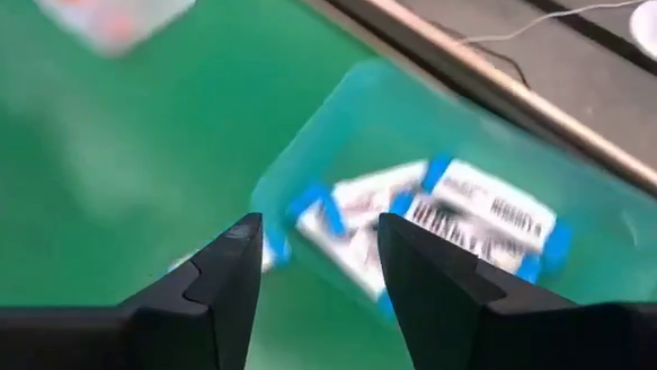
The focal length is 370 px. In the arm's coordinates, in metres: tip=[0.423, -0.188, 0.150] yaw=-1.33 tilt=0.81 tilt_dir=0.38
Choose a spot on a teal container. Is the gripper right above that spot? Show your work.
Teal container: at (404, 116)
Spot straight below the gripper: (342, 294)
Error right in the picture ~ 0.049 m
Error up in the picture ~ 0.113 m
Picture right, in the arm's axes = (cos(yaw), sin(yaw)) = (cos(-1.33), sin(-1.33)) = (0.238, -0.971)
Picture up, in the arm's axes = (-sin(yaw), cos(yaw)) = (0.971, 0.238)
Move = error right * picture right + error up * picture up = 0.049 * (0.238, -0.971) + 0.113 * (0.971, 0.238) = (0.121, -0.021) m
New position = tip + move = (0.423, -0.188) + (0.121, -0.021) = (0.544, -0.209) m
Length of the move = sqrt(0.121**2 + (-0.021)**2) = 0.123 m
Lined up (within 0.02 m)? 0.123 >= 0.02, so no
